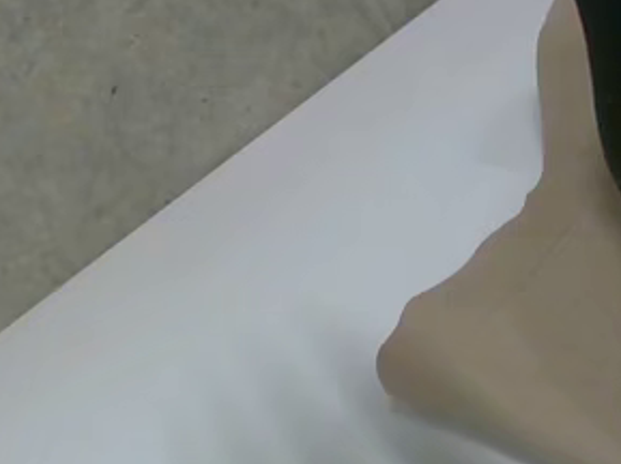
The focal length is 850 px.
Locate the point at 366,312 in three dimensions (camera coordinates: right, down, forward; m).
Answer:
(0.024, 0.035, 0.385)

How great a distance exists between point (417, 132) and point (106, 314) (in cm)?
23.4

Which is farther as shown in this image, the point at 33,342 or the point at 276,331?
the point at 33,342

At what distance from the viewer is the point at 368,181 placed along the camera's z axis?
0.491 m

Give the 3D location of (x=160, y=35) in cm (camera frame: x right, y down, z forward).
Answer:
(-11.6, -15.2, 63.5)

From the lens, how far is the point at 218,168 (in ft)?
2.209

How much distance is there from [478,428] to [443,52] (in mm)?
351

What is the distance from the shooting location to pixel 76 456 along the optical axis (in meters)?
0.424

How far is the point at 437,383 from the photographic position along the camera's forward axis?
301 millimetres

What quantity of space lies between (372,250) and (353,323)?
5.5 cm

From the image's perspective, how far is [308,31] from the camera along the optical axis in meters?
0.672

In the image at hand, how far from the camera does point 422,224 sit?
16.48 inches

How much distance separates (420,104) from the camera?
21.23 inches

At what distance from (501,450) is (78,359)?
315 millimetres

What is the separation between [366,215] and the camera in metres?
0.458

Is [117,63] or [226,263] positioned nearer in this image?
[226,263]

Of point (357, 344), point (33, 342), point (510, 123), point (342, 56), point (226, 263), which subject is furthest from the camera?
point (342, 56)

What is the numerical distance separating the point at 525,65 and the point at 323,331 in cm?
21.1

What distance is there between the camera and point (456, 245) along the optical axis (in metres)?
0.389

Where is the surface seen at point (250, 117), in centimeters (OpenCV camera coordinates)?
(-4.9, -9.3, 67.6)

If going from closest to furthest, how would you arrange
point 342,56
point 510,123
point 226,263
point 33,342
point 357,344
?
point 357,344 < point 510,123 < point 226,263 < point 33,342 < point 342,56

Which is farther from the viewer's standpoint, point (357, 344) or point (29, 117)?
point (29, 117)

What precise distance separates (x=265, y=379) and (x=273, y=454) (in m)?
0.052
